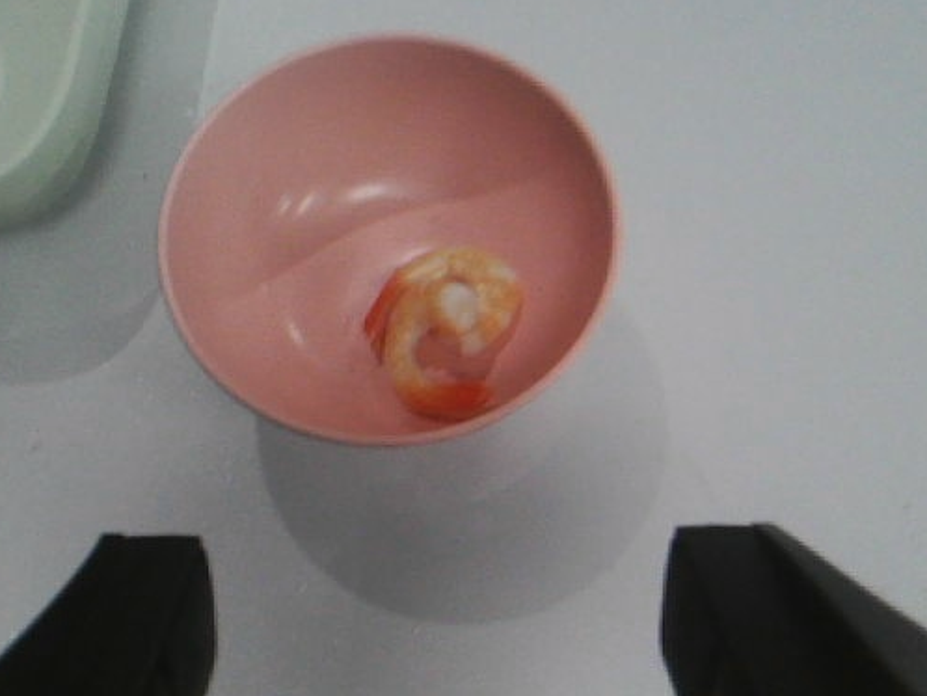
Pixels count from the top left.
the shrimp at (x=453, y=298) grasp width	46 millimetres.
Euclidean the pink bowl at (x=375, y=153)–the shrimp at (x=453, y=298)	63 millimetres.
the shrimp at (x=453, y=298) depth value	288 millimetres.
